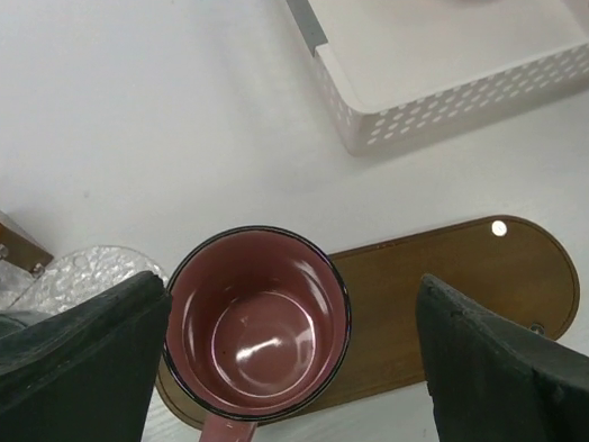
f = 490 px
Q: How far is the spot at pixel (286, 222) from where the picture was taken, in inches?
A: Around 15.3 inches.
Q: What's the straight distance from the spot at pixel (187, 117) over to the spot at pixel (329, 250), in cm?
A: The distance is about 16.7 centimetres.
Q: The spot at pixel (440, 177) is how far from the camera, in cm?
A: 40.5 centimetres from the camera.
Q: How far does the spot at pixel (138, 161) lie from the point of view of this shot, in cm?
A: Its depth is about 40.3 centimetres.
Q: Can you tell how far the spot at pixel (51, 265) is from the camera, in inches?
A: Estimated at 14.5 inches.
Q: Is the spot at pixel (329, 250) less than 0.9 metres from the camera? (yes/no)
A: yes
